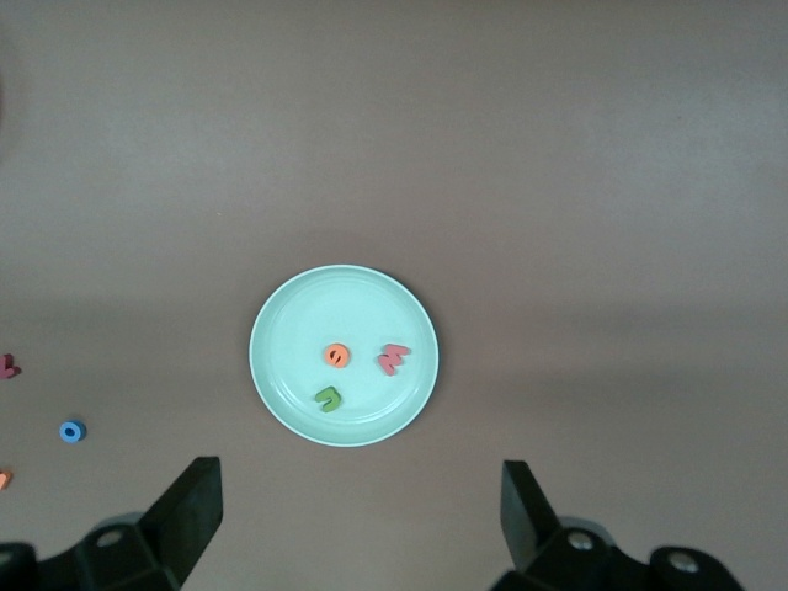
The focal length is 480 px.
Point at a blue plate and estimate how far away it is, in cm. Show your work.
Pixel: (353, 307)
Edge pixels: (250, 355), (437, 355)
Size in the image = 437 - 250 = 187 px
Real size ~ 19.7 cm
Distance = focal length * real size / size in the image = 480 * 19.7 / 187 = 50.6 cm
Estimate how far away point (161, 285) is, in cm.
51.7
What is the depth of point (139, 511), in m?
0.566
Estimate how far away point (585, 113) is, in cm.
47.0
